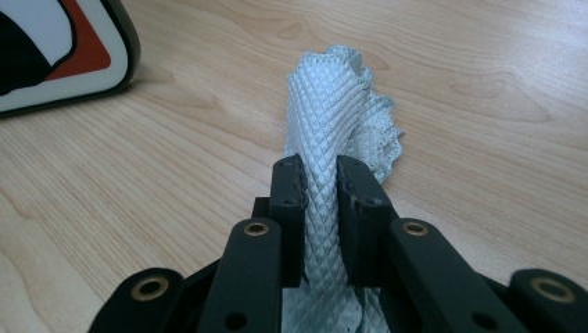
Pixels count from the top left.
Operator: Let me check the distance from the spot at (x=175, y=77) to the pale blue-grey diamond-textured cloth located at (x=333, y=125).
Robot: about 10.9 cm
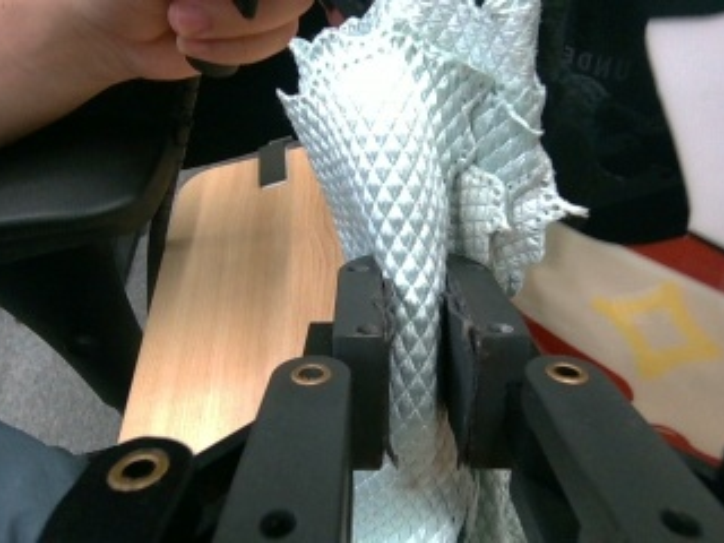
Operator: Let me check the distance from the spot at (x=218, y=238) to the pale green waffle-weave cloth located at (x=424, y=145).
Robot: about 26.9 cm
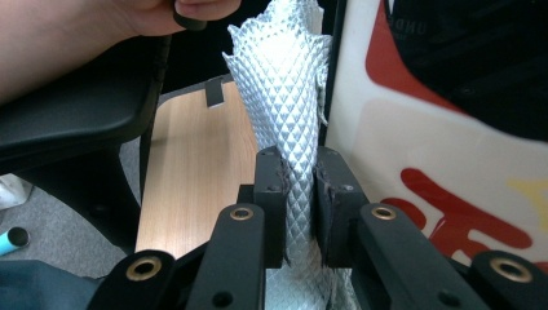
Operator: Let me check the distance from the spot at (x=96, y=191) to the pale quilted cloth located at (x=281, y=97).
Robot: about 28.8 cm
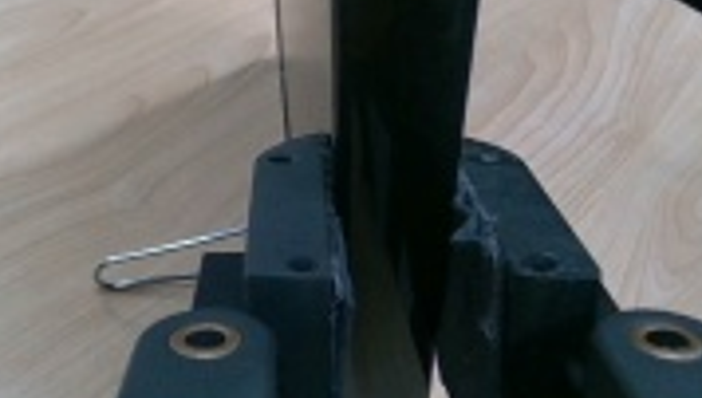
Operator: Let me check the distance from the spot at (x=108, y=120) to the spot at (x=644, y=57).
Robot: about 35.4 cm
